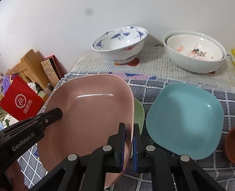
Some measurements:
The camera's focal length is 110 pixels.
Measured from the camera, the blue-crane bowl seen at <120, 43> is three hundred ninety-three millimetres away.
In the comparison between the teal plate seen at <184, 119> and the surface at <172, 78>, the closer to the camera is the teal plate seen at <184, 119>.
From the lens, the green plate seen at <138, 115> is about one hundred eighty-one millimetres away.
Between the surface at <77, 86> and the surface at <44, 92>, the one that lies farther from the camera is the surface at <44, 92>.
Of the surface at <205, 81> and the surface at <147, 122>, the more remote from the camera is the surface at <205, 81>.
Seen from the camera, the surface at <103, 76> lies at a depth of one hundred sixty-four millimetres.
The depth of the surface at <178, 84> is two hundred ten millimetres.
